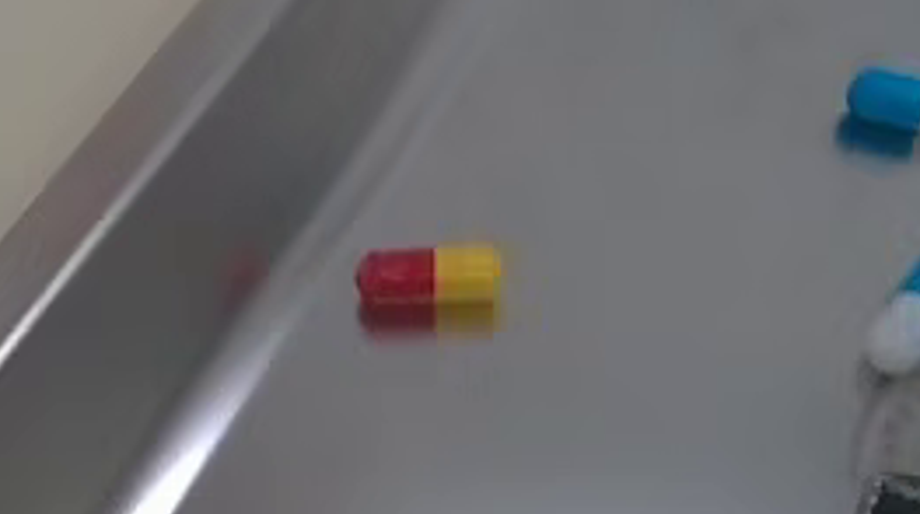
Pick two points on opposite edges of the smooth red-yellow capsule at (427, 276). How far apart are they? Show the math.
True span ≈ 1.9 cm
Edge pixels: (358, 276), (501, 276)
Span in pixels = 501 - 358 = 143 px
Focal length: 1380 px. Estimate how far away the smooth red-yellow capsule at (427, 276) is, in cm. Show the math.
Distance = focal length * true span / span in pixels = 1380 * 1.9 / 143 = 18.3 cm
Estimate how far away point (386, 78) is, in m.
0.21
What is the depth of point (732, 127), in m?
0.21
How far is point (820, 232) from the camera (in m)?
0.19
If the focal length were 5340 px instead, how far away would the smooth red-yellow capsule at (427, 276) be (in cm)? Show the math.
Distance = focal length * true span / span in pixels = 5340 * 1.9 / 143 = 71.0 cm
